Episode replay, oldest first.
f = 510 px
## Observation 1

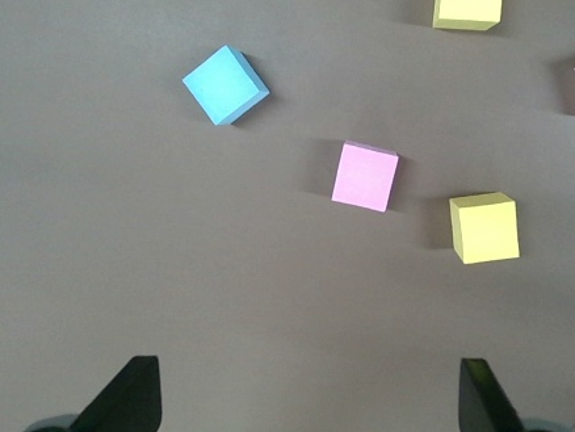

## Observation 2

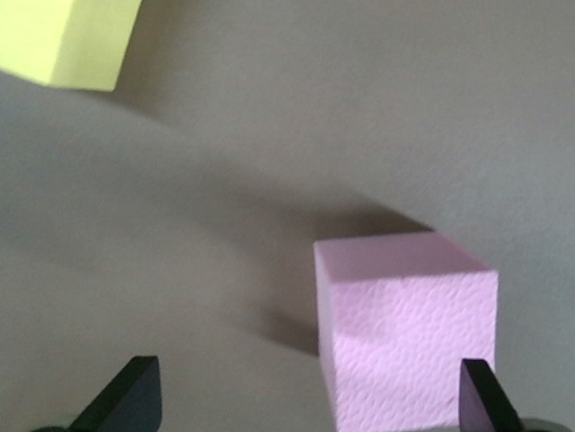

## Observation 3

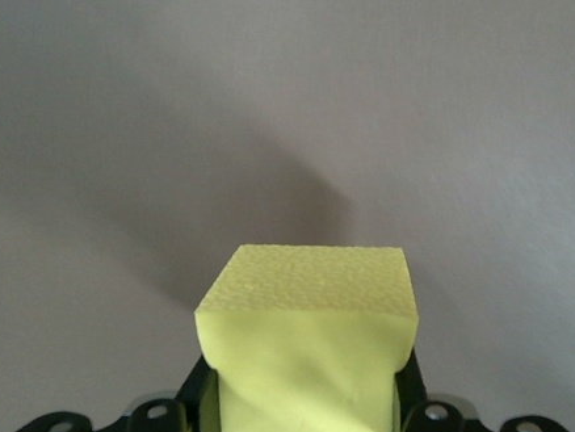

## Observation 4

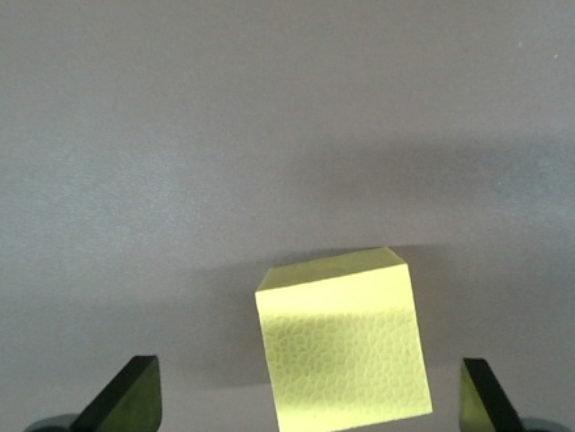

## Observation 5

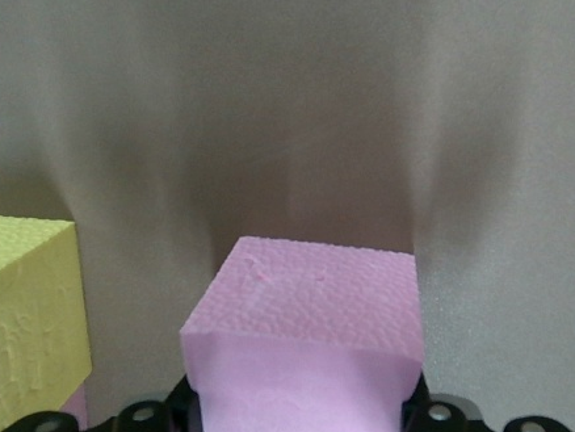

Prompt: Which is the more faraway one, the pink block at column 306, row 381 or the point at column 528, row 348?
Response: point at column 528, row 348

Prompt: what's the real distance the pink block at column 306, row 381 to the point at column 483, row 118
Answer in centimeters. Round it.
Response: 9

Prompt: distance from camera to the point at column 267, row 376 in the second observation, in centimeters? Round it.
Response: 25

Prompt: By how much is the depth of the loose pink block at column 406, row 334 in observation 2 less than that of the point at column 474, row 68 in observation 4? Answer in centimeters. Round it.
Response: 7

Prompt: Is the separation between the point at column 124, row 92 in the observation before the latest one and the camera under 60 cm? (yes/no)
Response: Yes

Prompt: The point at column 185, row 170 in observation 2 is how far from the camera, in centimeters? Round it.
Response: 23

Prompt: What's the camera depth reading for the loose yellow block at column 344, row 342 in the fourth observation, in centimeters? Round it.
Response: 20

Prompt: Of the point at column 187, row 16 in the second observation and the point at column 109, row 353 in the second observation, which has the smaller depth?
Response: point at column 187, row 16 in the second observation

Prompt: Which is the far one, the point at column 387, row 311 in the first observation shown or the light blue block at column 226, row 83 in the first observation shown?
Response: point at column 387, row 311 in the first observation shown

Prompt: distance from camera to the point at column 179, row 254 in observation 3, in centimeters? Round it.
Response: 24

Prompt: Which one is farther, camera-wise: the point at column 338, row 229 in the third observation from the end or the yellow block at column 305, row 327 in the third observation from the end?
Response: point at column 338, row 229 in the third observation from the end

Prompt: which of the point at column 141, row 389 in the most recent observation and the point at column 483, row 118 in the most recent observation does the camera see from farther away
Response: point at column 141, row 389 in the most recent observation

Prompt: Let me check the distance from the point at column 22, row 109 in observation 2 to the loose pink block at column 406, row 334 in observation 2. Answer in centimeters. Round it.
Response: 18

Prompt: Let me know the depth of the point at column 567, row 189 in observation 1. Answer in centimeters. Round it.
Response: 56

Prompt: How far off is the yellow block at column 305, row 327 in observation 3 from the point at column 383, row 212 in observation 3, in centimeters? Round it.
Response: 10

